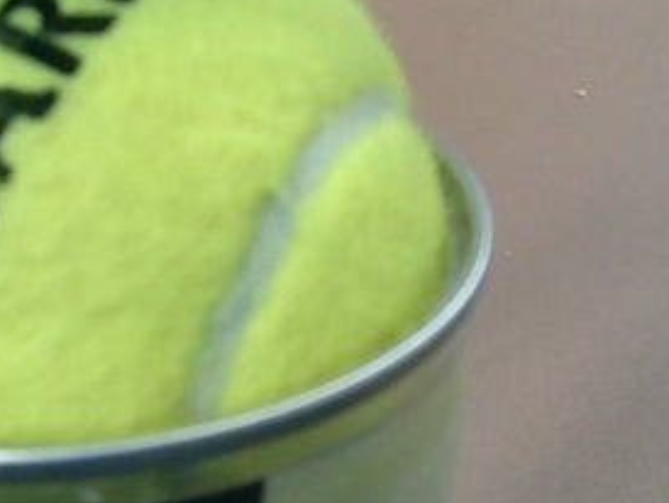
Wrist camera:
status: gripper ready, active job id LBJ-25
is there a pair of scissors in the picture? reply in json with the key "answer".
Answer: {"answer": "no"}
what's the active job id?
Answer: the active job id is LBJ-25.
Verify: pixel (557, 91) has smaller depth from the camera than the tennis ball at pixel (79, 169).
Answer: no
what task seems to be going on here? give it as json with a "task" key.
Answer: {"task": "putting a tennis ball into a can or taking it out"}
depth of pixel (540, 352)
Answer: 37.8cm from the camera.
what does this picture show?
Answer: a close-up of a fuzzy yellow-green tennis ball with black lettering, sitting in the top of a clear can with a metal rim, against a plain brownish surface.
